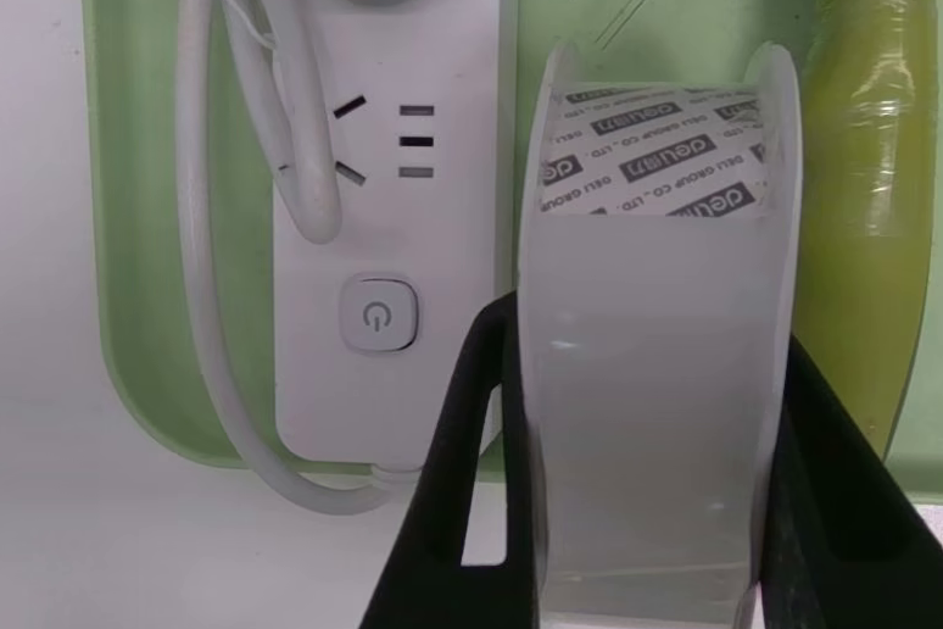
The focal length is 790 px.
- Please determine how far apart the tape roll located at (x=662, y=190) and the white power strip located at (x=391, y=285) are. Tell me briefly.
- Approximately 6.2 centimeters.
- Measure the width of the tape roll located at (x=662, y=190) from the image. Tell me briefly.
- roughly 4.2 centimeters
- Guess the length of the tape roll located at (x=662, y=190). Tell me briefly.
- around 10.1 centimeters
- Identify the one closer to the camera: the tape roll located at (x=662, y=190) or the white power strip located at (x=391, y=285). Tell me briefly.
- The tape roll is closer.
